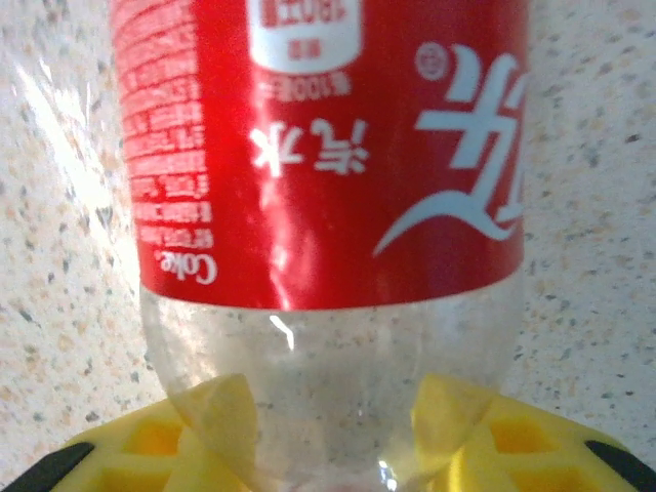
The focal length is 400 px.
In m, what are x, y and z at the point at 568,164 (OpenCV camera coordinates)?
(0.064, -0.023, 0.107)

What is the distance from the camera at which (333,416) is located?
60 mm

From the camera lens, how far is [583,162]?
0.352 ft

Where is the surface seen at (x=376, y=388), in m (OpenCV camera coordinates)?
(0.007, 0.021, 0.061)

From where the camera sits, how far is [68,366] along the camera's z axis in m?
0.108

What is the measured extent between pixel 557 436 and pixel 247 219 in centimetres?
5.9

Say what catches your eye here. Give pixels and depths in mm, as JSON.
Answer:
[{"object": "red-label bottle", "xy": [328, 155], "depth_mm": 53}]

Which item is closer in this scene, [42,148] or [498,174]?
[498,174]

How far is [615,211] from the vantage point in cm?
11.0

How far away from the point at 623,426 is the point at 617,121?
9.0 cm

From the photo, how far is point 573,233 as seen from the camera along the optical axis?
0.110m

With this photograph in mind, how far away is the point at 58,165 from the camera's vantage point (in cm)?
9.9

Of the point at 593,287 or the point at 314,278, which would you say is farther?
the point at 593,287

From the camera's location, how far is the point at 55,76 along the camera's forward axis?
0.315 feet

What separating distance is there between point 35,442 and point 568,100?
0.172 metres

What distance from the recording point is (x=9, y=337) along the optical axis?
0.106 metres

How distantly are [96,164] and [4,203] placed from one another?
2.6 centimetres

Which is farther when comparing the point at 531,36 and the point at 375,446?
the point at 531,36
